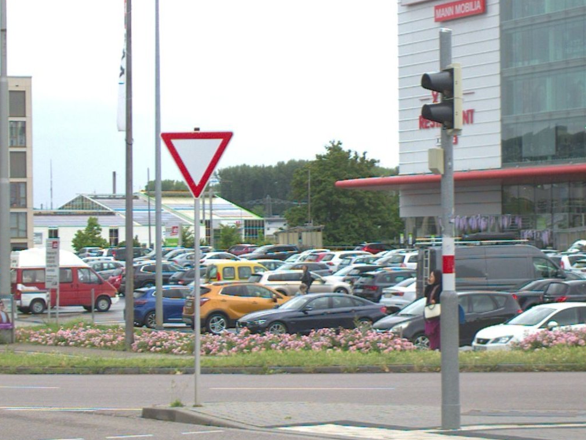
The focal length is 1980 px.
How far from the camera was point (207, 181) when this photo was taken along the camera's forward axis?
70.8 ft

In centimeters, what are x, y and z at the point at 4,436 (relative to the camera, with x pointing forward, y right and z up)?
(1972, -289, -215)

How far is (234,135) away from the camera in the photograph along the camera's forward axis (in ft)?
70.7

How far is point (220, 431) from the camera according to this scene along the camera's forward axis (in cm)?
1961

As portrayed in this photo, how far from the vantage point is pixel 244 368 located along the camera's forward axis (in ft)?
113

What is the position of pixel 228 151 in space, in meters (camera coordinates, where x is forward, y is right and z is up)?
(21.58, -0.71, 0.73)

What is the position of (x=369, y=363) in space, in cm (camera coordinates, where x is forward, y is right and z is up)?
(3313, 127, -238)

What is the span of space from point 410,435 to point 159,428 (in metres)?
3.49

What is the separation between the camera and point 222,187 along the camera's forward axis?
21.6 metres

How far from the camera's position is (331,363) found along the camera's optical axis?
33.5 meters

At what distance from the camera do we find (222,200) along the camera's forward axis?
854 inches

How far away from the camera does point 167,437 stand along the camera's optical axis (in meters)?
19.0

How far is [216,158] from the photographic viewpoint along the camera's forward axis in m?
21.6
